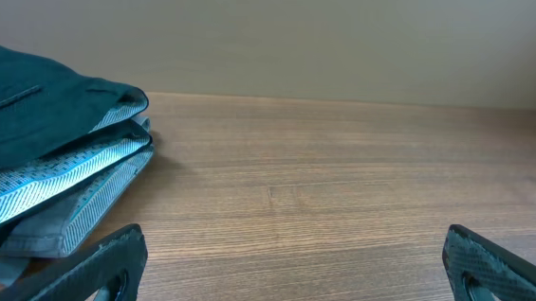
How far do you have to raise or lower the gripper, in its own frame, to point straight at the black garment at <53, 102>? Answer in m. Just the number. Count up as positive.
-0.034

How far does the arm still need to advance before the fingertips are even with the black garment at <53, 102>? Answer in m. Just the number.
0.209

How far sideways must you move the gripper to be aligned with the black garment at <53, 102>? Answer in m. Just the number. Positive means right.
-0.238

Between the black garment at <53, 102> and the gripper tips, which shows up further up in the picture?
the black garment at <53, 102>

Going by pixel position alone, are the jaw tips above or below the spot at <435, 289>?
above

